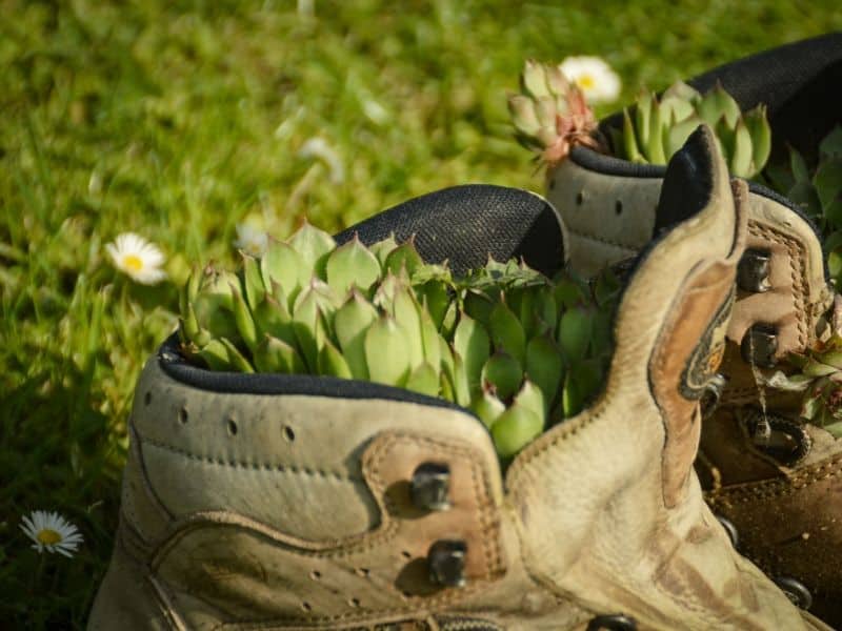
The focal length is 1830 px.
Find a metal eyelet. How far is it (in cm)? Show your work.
Position in the image: (778, 436)
Edge pixels: (745, 419), (806, 453)
Size in the image = √((806 − 745)² + (453 − 419)²) = 70 px
True size ≈ 1.9 cm
Distance from the camera = focal length × true size ÷ size in the image = 1830 × 1.9 ÷ 70 = 49.7 cm
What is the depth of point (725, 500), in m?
0.516
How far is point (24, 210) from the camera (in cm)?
67.0
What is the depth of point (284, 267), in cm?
45.5
